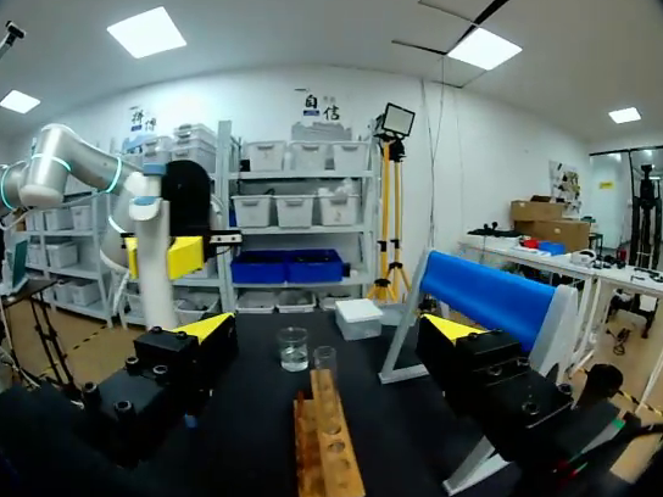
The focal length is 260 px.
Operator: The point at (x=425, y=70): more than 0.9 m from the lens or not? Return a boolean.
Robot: true
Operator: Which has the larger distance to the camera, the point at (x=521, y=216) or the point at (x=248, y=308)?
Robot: point at (x=521, y=216)
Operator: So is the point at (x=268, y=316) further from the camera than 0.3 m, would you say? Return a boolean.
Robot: true
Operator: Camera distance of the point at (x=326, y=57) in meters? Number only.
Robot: 2.06
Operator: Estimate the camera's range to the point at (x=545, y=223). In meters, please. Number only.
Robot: 2.29
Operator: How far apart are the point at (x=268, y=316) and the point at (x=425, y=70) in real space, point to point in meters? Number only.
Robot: 2.85
